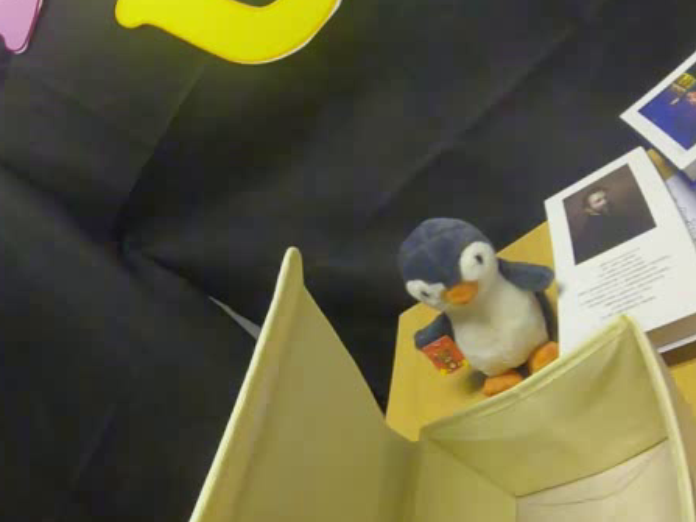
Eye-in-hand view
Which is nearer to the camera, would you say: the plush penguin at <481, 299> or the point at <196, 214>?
the plush penguin at <481, 299>
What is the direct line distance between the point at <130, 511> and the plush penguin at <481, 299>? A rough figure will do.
656 millimeters
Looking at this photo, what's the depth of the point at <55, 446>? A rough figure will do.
658 millimeters
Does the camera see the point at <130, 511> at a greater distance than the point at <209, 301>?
no
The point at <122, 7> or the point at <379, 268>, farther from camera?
the point at <379, 268>
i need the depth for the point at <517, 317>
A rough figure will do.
537 millimeters
